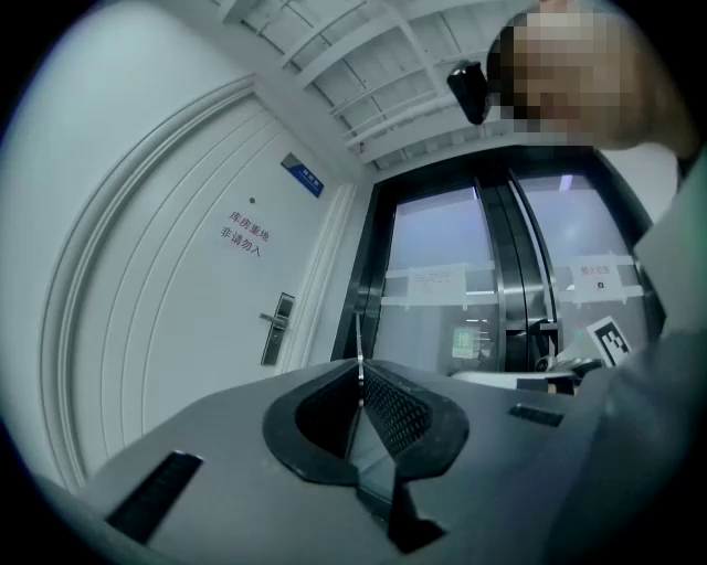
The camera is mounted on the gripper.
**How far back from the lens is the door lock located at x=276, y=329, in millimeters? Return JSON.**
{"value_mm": 675}

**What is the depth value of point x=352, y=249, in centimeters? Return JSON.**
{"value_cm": 111.3}

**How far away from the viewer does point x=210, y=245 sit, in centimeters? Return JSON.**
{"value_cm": 47.5}

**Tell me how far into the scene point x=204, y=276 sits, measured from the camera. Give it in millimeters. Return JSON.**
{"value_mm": 461}

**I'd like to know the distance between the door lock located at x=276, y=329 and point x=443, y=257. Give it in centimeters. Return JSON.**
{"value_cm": 97.9}

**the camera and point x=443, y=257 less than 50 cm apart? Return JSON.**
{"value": false}

